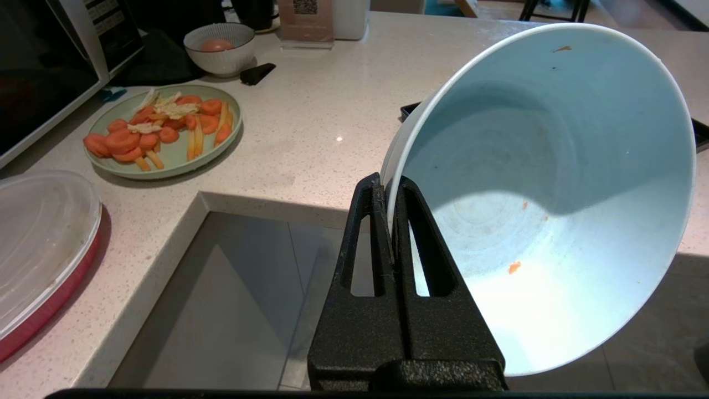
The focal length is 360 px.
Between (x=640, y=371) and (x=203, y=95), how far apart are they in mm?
1356

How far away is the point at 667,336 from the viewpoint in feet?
3.686

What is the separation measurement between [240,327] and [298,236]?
33.6cm

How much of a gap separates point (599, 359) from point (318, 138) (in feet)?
3.694

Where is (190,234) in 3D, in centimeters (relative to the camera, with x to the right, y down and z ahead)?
(-18.7, 3.3, 41.4)

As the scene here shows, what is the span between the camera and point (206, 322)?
1.695 feet

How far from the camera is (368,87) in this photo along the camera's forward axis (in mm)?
577

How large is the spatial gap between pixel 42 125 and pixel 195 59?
21.9cm

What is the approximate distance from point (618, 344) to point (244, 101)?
1.274 meters

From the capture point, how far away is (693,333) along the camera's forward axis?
3.709ft

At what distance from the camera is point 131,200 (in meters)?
0.410

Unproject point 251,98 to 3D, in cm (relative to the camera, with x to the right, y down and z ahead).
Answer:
(-15.6, -16.6, 55.3)

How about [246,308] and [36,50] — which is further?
[246,308]

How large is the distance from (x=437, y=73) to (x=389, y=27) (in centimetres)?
20.0

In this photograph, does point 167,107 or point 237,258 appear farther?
point 237,258

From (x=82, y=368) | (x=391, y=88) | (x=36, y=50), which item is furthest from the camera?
(x=391, y=88)

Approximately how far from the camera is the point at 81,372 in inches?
11.26

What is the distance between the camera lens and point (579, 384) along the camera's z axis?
1024 millimetres

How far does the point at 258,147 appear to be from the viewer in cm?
47.5

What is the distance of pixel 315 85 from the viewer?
58.0 centimetres

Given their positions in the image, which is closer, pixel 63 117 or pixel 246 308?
pixel 63 117

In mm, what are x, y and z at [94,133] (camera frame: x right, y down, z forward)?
(-324, -92, 450)

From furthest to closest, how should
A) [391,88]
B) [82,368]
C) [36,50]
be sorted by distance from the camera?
[391,88]
[36,50]
[82,368]
